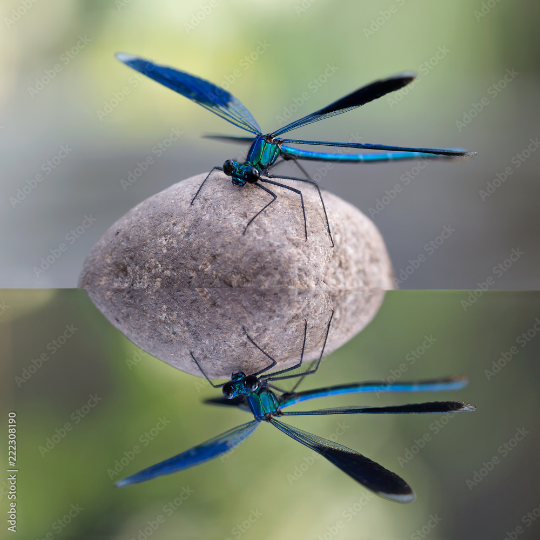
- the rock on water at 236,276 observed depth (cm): 11.9
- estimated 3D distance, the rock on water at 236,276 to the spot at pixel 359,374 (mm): 25
